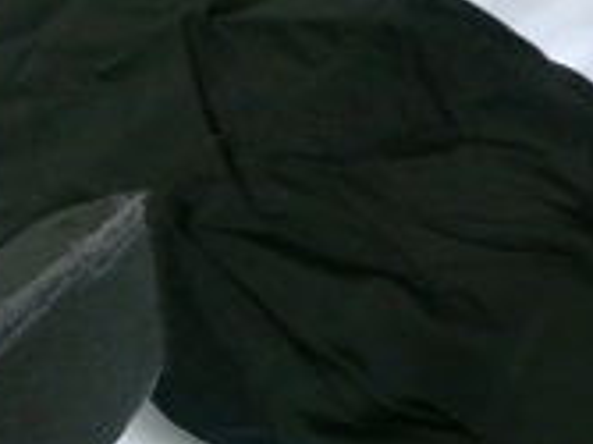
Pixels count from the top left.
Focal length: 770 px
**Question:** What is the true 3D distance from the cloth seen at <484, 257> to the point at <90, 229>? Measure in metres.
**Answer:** 0.16 m.

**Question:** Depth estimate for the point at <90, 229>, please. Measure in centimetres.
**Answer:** 8 cm.

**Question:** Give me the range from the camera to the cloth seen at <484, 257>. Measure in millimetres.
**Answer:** 223 mm.

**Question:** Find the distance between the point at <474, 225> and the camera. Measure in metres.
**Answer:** 0.23 m.

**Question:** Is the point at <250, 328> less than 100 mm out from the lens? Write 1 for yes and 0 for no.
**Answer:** 0

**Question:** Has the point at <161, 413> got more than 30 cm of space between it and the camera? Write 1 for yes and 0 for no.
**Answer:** 0

